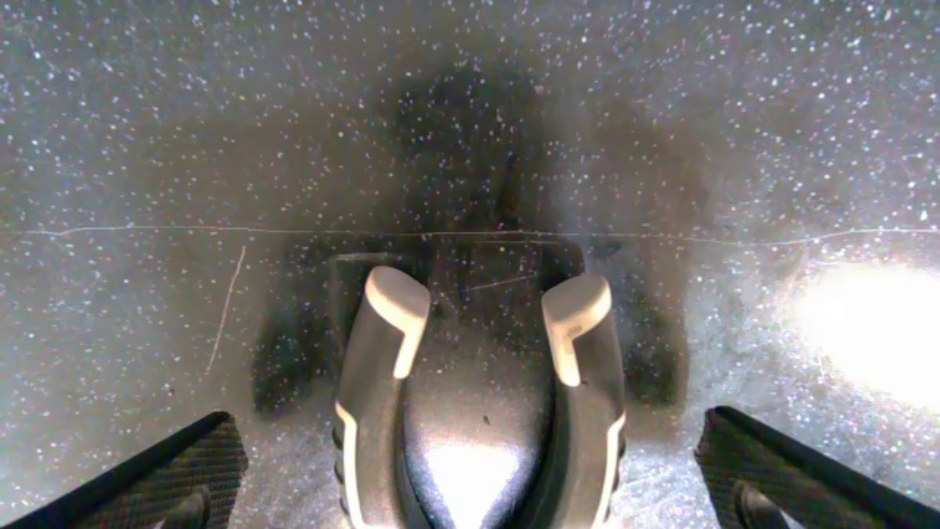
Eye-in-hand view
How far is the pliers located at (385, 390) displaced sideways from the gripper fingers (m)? 0.013 to the left
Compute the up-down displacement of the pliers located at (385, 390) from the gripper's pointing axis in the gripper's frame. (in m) 0.018 up
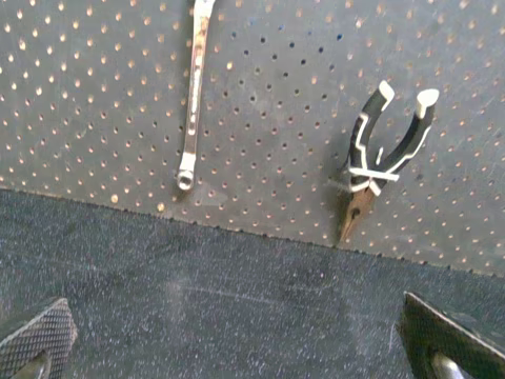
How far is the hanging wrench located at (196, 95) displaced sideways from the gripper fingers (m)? 0.046 to the left
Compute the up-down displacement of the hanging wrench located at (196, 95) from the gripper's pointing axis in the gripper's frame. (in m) 0.012 up
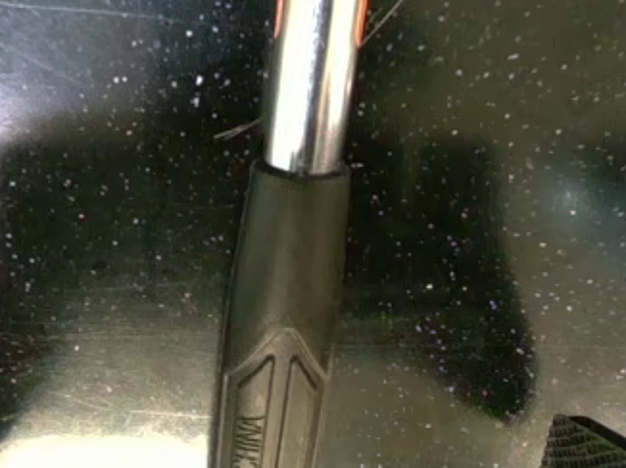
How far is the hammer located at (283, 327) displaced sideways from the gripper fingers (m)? 0.003 to the right
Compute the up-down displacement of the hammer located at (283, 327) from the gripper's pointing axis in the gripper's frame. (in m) 0.023 up
